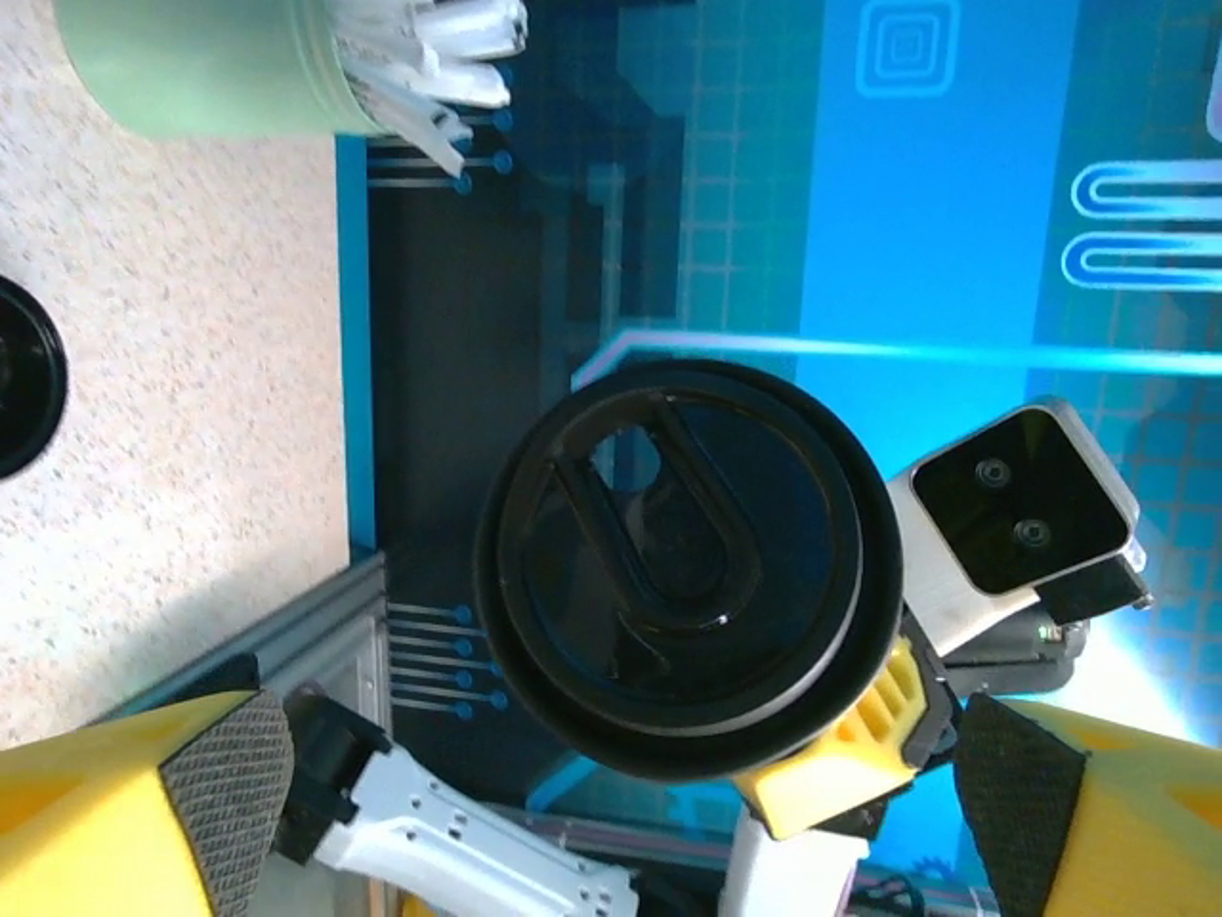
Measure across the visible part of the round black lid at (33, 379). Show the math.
Real span ≈ 7.3 cm
Edges: (33, 298), (33, 459)
Apparent span = 459 - 298 = 161 px
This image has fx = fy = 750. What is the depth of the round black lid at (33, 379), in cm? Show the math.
Depth = focal length · real span / apparent span = 750 · 7.3 / 161 = 34.0 cm
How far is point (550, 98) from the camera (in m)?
0.664
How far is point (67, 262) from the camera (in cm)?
40.1
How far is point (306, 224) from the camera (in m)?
0.610
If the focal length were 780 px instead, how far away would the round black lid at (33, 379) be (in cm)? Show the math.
Depth = focal length · real span / apparent span = 780 · 7.3 / 161 = 35.4 cm
